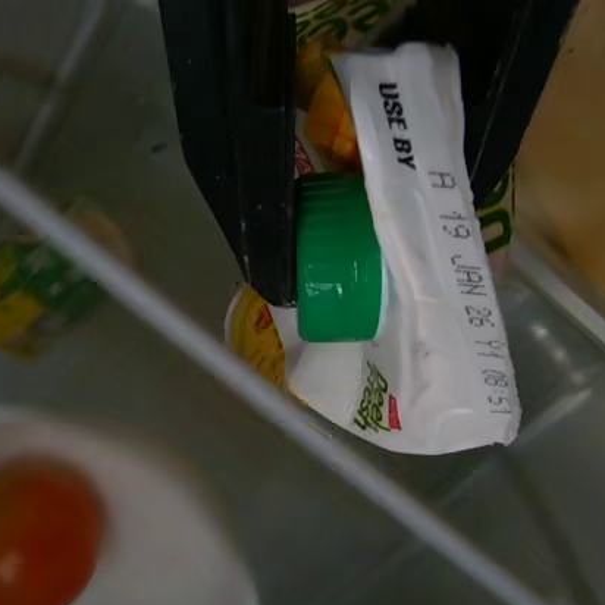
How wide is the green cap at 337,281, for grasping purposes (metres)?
0.012 m.
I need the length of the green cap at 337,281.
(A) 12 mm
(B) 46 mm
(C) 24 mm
C
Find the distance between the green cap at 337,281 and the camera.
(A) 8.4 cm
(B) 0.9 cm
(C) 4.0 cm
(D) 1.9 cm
A
